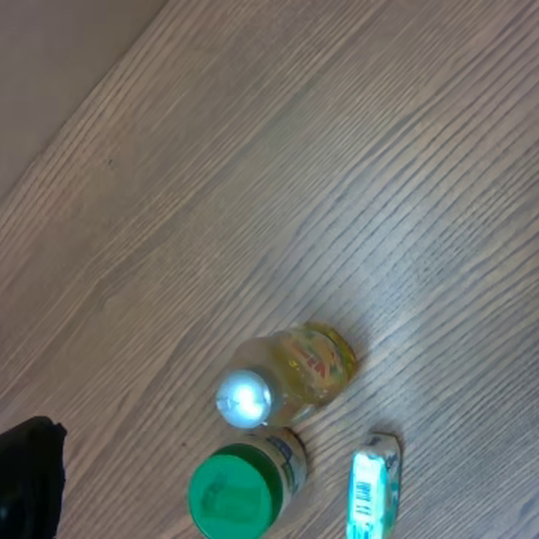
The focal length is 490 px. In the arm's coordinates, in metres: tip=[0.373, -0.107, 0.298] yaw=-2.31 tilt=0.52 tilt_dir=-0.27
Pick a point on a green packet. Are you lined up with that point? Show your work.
Green packet: at (375, 472)
Where the gripper would land: (417, 324)
Offset right in the picture ≈ -0.026 m
Offset up in the picture ≈ -0.102 m
Picture right, in the arm's axes = (cos(yaw), sin(yaw)) = (cos(-2.31), sin(-2.31)) = (-0.674, -0.739)
Picture up, in the arm's axes = (-sin(yaw), cos(yaw)) = (0.739, -0.674)
Move = offset right × picture right + offset up × picture up = -0.026 × (-0.674, -0.739) + (-0.102) × (0.739, -0.674) = (-0.058, 0.088) m
Target = tip + move = (0.373, -0.107) + (-0.058, 0.088) = (0.315, -0.019) m
Distance to move = √((-0.058)² + 0.088²) = 0.105 m
Lined up (within 0.02 m)? 0.105 ≥ 0.02, so no
